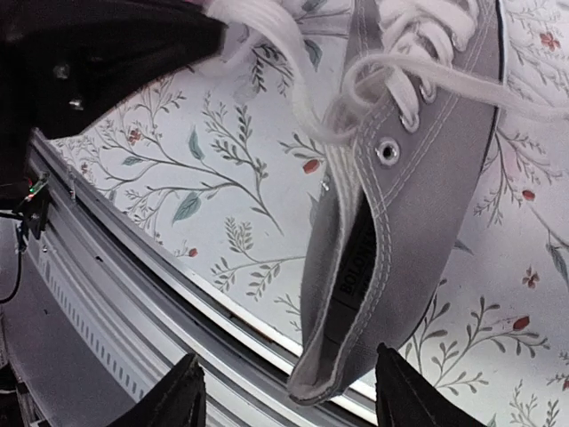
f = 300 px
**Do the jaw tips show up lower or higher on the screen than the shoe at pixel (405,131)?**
lower

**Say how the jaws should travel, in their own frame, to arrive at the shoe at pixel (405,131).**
right 0.040 m / up 0.071 m / forward 0.037 m

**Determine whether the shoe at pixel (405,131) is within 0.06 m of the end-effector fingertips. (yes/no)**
no

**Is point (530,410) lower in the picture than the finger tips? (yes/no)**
yes

